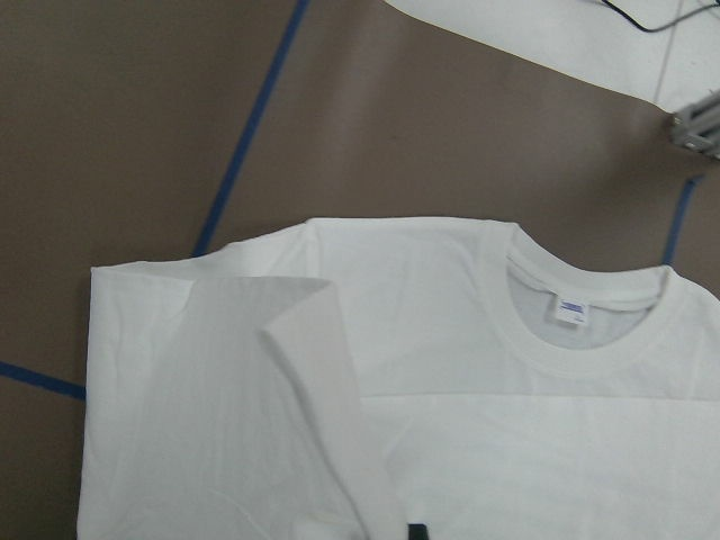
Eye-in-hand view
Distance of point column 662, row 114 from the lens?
49.7 centimeters
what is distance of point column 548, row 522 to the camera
43.2 centimeters
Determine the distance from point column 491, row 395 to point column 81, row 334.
33.4 centimeters
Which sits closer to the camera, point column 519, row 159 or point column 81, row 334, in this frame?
point column 81, row 334
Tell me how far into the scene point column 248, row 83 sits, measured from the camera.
45.3 centimeters
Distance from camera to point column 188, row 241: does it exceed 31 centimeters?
yes
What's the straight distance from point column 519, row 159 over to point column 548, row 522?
31.3 centimeters
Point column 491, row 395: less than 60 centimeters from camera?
yes
